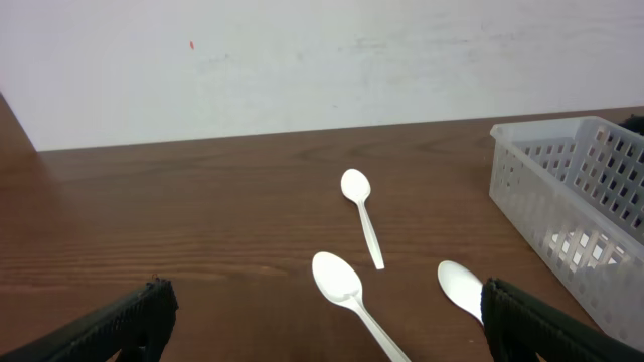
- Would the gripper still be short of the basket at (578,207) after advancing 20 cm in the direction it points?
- Nope.
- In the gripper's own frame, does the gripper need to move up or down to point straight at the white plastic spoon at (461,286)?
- For pointing at the white plastic spoon at (461,286), the required vertical shift in gripper coordinates is down.
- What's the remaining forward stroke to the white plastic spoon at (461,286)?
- For the fingertips to be even with the white plastic spoon at (461,286), the arm must advance 14.7 cm.
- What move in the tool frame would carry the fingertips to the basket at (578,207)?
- In the end effector's own frame, reaching the basket at (578,207) takes a move of 19.4 cm right, 5.4 cm down and 14.2 cm forward.
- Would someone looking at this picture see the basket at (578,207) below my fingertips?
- Nope.
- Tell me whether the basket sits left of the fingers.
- Nope.
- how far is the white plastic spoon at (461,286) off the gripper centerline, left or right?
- The side offset from the fingertips to the white plastic spoon at (461,286) works out to 12.2 cm right.
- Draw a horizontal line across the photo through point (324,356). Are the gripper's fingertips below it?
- Nope.
